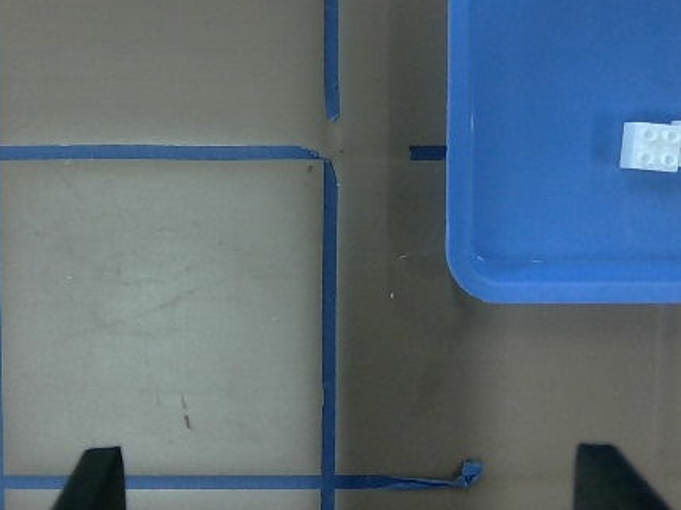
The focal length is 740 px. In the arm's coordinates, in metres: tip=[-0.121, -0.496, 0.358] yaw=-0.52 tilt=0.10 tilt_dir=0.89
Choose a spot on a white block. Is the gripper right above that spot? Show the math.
White block: pixel (650, 146)
Going straight down, the gripper lands at: (310, 261)
Error right in the image ≈ 0.231 m
Error up in the image ≈ 0.077 m
Image right, in the arm's axes = (cos(yaw), sin(yaw)) = (cos(-0.52), sin(-0.52)) = (0.868, -0.497)
Image up, in the arm's axes = (-sin(yaw), cos(yaw)) = (0.497, 0.868)
Move = error right · image right + error up · image up = 0.231 · (0.868, -0.497) + 0.077 · (0.497, 0.868) = (0.239, -0.048) m
Target = tip + move = (-0.121, -0.496) + (0.239, -0.048) = (0.118, -0.544) m
Distance to move = √(0.239² + (-0.048)²) = 0.244 m
Lined up (within 0.02 m)? 0.244 ≥ 0.02, so no
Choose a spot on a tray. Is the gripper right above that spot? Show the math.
Tray: pixel (600, 18)
Going straight down, the gripper lands at: (310, 261)
Error right in the image ≈ 0.206 m
Error up in the image ≈ 0.167 m
Image right, in the arm's axes = (cos(yaw), sin(yaw)) = (cos(-0.52), sin(-0.52)) = (0.868, -0.497)
Image up, in the arm's axes = (-sin(yaw), cos(yaw)) = (0.497, 0.868)
Move = error right · image right + error up · image up = 0.206 · (0.868, -0.497) + 0.167 · (0.497, 0.868) = (0.262, 0.043) m
Target = tip + move = (-0.121, -0.496) + (0.262, 0.043) = (0.141, -0.453) m
Distance to move = √(0.262² + 0.043²) = 0.266 m
Lined up (within 0.02 m)? 0.266 ≥ 0.02, so no
